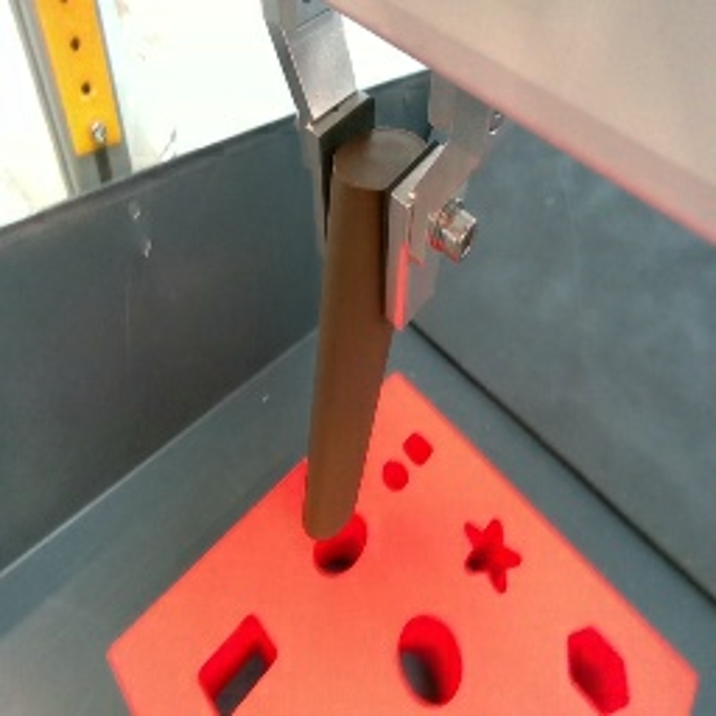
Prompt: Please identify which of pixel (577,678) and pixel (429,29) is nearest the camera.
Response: In the depth comparison of pixel (577,678) and pixel (429,29), the closer one is pixel (429,29).

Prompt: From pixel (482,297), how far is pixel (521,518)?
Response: The real-world distance between pixel (482,297) and pixel (521,518) is approximately 17.9 centimeters.

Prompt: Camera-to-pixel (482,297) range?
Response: In camera coordinates, pixel (482,297) has a depth of 41.5 centimeters.

